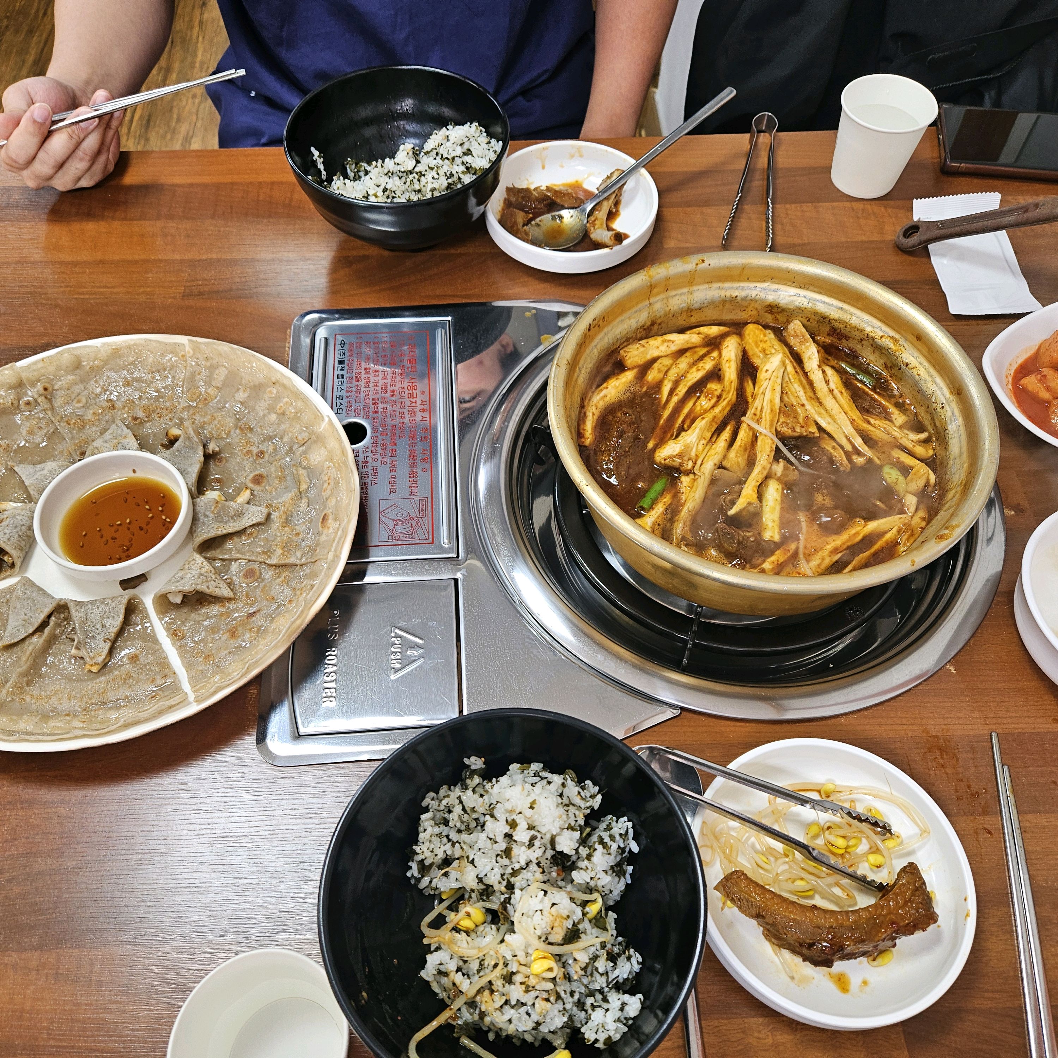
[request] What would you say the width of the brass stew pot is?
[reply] About 27.1 cm.
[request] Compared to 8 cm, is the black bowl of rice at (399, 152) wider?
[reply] Yes.
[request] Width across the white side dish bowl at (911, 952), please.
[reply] About 14.6 cm.
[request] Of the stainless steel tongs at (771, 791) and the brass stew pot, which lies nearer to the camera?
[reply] The stainless steel tongs.
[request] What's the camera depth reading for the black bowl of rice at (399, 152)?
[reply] About 79.6 cm.
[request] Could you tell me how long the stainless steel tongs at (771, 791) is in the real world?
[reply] About 14.5 cm.
